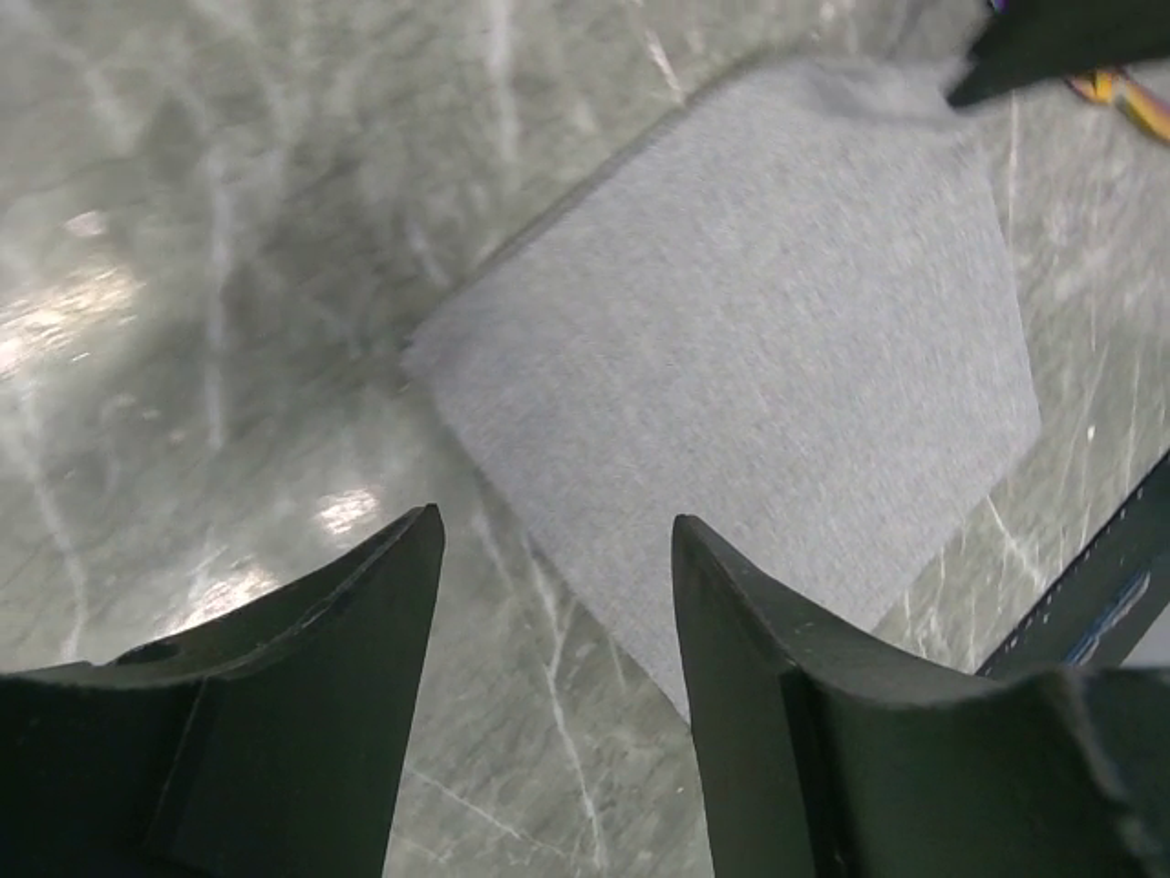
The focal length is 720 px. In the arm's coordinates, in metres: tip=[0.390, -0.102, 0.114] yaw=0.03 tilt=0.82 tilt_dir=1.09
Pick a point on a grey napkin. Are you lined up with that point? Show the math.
Grey napkin: at (761, 337)
Spot straight below the gripper: (426, 445)
Offset right in the picture ≈ 0.138 m
Offset up in the picture ≈ 0.034 m
Picture right, in the arm's axes = (cos(yaw), sin(yaw)) = (cos(0.03), sin(0.03)) = (1.000, 0.030)
Picture up, in the arm's axes = (-sin(yaw), cos(yaw)) = (-0.030, 1.000)
Move = offset right × picture right + offset up × picture up = 0.138 × (1.000, 0.030) + 0.034 × (-0.030, 1.000) = (0.137, 0.038) m
Goal = tip + move = (0.390, -0.102) + (0.137, 0.038) = (0.527, -0.064) m
Length of the move = √(0.137² + 0.038²) = 0.142 m
Lined up (within 0.02 m)? 0.142 ≥ 0.02, so no
